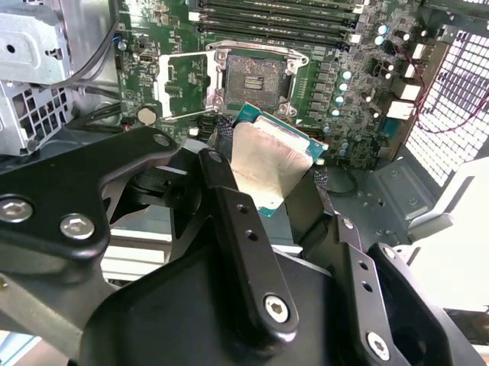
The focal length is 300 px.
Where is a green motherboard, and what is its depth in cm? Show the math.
Pixel: (195, 59)
Edge pixels: (120, 84), (390, 84)
Size in pixels = 390 - 120 = 270 px
Actual size ≈ 28.4 cm
Distance = focal length * actual size / size in pixels = 300 * 28.4 / 270 = 31.6 cm
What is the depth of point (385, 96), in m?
0.316
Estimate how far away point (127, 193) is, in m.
0.103
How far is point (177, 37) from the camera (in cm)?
29.3
